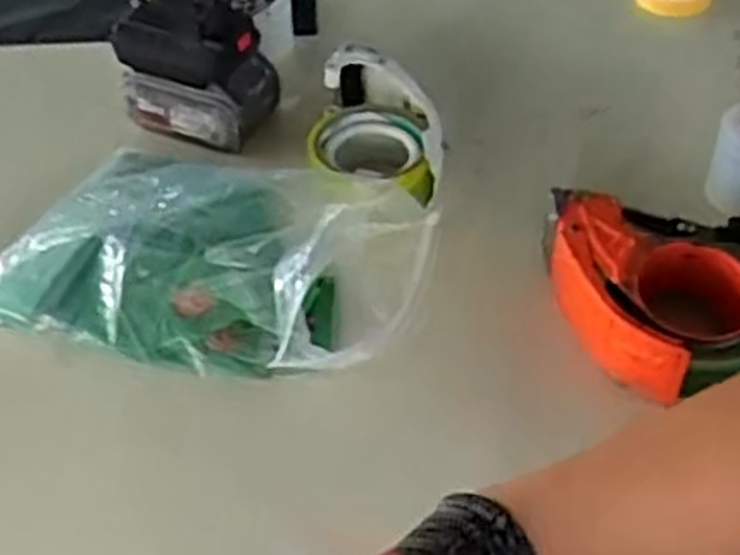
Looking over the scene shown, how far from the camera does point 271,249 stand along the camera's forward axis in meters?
0.657

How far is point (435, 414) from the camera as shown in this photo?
0.658m

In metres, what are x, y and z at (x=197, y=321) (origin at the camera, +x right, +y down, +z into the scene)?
(-0.111, 0.028, 0.663)

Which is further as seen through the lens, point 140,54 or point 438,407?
point 140,54

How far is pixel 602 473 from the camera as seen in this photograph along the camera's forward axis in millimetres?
422

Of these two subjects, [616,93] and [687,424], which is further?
[616,93]

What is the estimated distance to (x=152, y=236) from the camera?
2.210 feet

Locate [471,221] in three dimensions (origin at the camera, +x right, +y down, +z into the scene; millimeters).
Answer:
(73, -40, 732)

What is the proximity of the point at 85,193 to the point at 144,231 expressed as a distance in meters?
0.058

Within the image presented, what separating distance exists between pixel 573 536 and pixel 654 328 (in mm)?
201

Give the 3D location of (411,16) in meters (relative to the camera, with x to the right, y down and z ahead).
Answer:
(0.037, -0.234, 0.917)

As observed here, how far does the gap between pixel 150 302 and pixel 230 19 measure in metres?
0.217

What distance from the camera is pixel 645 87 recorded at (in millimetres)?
823

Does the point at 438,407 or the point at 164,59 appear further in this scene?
the point at 164,59

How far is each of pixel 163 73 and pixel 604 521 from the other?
50.5 cm

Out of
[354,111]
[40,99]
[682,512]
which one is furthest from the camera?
[40,99]

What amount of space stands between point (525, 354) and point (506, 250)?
0.082m

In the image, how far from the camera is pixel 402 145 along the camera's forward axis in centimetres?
74.4

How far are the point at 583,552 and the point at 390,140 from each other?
1.291 feet

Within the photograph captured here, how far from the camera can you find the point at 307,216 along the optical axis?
2.199 feet

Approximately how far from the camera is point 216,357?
646mm

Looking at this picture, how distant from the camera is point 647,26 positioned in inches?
33.60

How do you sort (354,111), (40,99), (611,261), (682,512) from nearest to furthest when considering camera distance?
(682,512) → (611,261) → (354,111) → (40,99)
